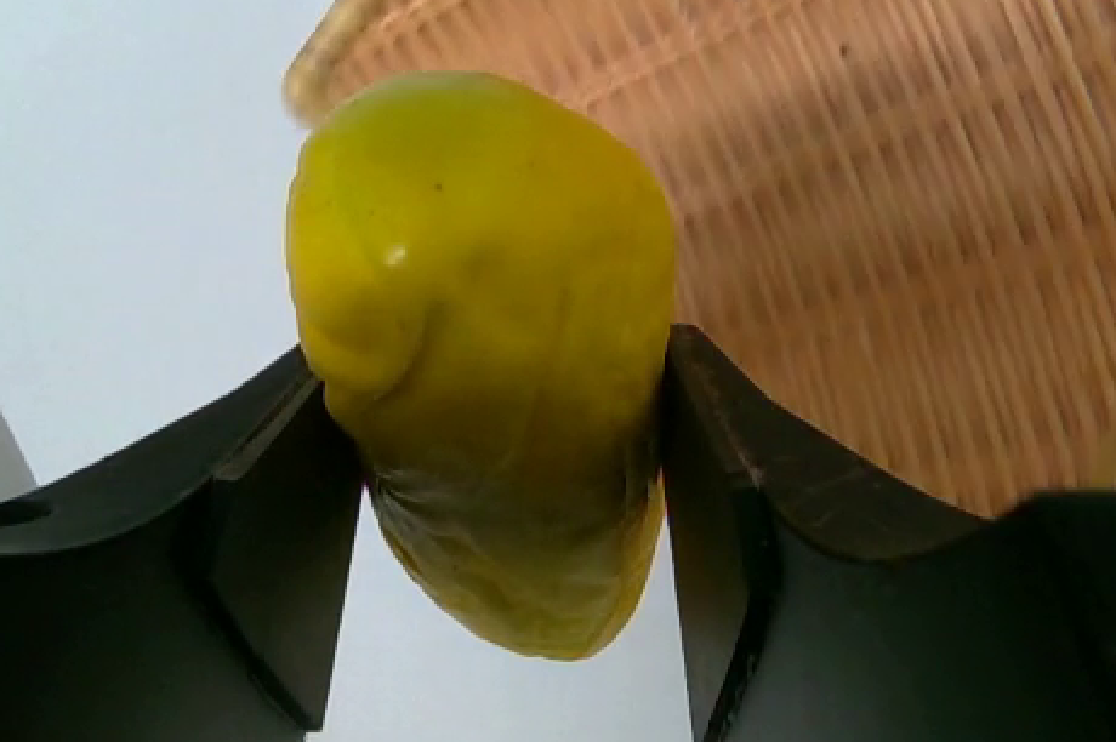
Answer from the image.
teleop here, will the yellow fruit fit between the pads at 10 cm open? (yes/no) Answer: yes
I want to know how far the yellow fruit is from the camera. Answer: roughly 10.1 cm
